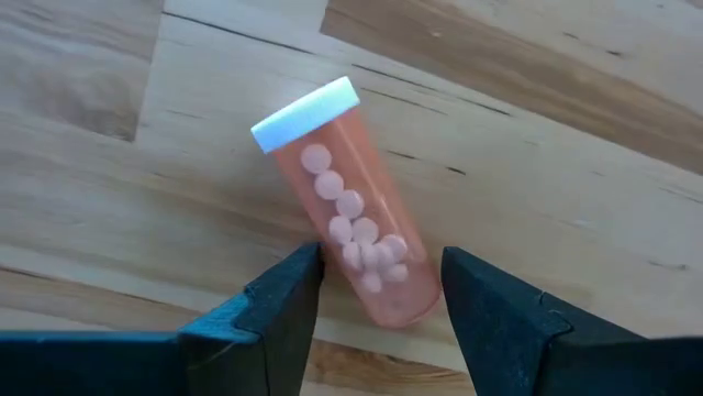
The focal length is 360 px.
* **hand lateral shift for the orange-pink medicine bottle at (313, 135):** 2.0 centimetres to the left
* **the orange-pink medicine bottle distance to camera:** 9.0 centimetres
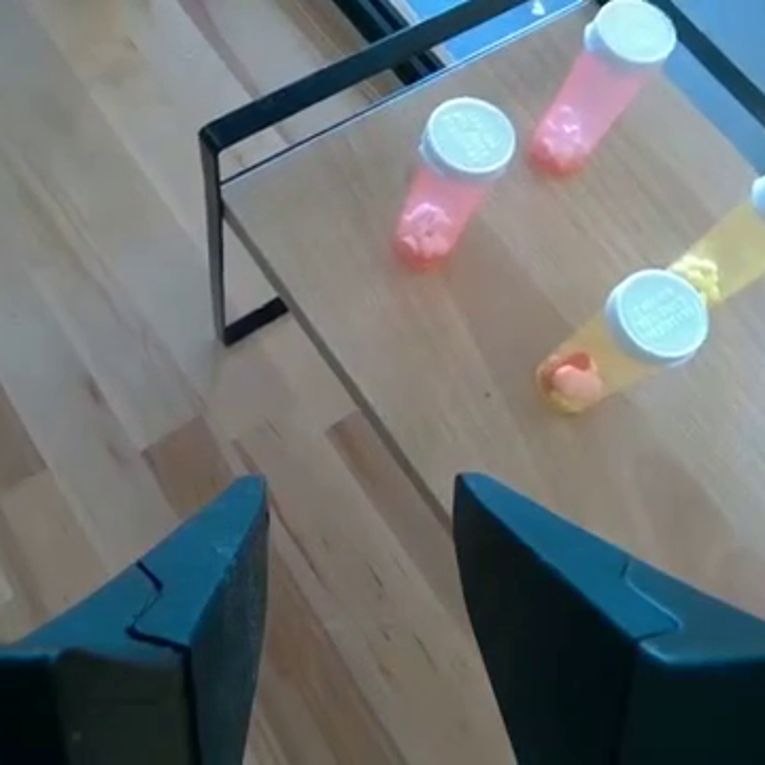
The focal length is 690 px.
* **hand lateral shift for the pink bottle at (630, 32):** 9.3 centimetres to the right
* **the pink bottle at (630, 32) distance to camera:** 22.1 centimetres
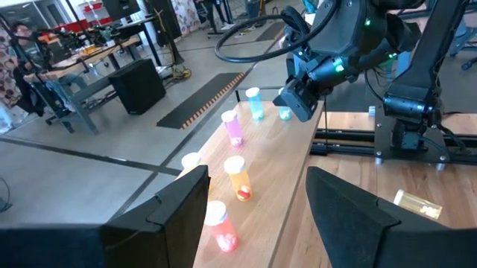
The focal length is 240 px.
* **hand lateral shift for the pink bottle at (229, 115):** 3.0 centimetres to the left
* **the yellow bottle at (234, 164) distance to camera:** 30.3 centimetres
